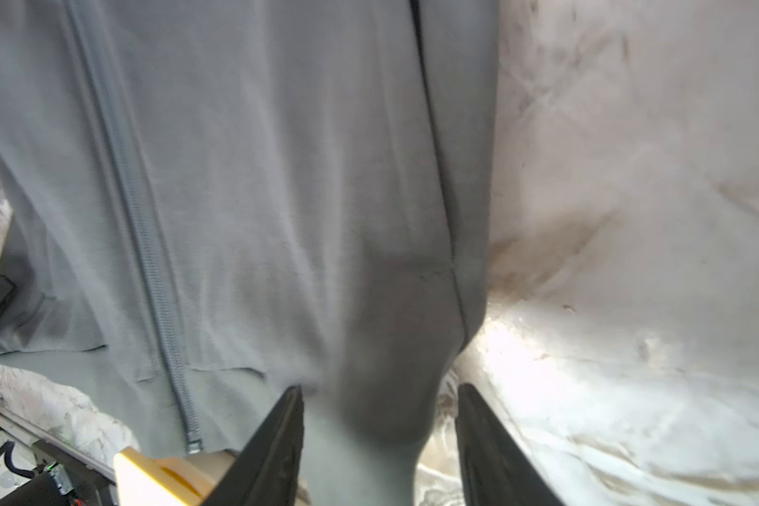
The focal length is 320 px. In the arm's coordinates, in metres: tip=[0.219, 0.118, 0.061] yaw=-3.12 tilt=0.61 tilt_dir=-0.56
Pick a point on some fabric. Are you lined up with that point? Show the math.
Fabric: at (229, 51)
Spot straight below the gripper: (423, 344)
Offset right in the image ≈ -0.077 m
Offset up in the image ≈ 0.107 m
Image right, in the arm's axes = (cos(yaw), sin(yaw)) = (cos(-3.12), sin(-3.12)) = (-1.000, -0.022)
Image up, in the arm's axes = (-sin(yaw), cos(yaw)) = (0.022, -1.000)
Move = offset right × image right + offset up × image up = -0.077 × (-1.000, -0.022) + 0.107 × (0.022, -1.000) = (0.079, -0.105) m
New position = tip + move = (0.219, 0.118) + (0.079, -0.105) = (0.298, 0.013) m
Length of the move = √(0.079² + (-0.105)²) = 0.131 m
Lined up (within 0.02 m)? 0.131 ≥ 0.02, so no
